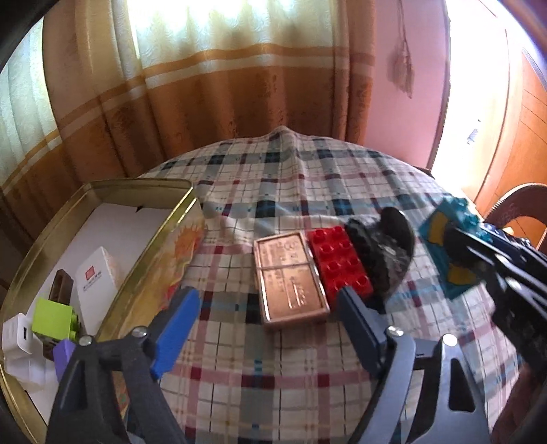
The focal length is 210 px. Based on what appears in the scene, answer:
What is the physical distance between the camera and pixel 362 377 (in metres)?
0.10

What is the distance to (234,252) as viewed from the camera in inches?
7.03

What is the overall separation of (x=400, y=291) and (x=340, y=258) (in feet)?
0.20

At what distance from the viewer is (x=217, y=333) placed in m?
0.13

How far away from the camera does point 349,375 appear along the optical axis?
10.3cm

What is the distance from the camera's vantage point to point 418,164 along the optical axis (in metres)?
0.77

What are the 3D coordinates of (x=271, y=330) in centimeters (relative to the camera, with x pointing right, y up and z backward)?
(0.2, -6.5, -13.1)

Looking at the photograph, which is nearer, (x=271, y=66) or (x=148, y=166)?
(x=271, y=66)

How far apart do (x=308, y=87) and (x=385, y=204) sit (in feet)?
1.49

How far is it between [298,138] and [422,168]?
77.6 centimetres

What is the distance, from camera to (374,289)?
5.06 inches

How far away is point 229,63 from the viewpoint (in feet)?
1.31

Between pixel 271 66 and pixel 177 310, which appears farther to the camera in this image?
pixel 271 66

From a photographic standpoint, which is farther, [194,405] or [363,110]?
[363,110]

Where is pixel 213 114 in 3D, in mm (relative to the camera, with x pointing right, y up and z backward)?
(-145, 321, -485)

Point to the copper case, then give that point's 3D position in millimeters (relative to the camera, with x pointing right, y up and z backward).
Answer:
[291,277], at (16, -29, -139)

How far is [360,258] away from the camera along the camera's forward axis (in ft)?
0.47

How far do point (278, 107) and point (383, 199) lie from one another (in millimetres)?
428
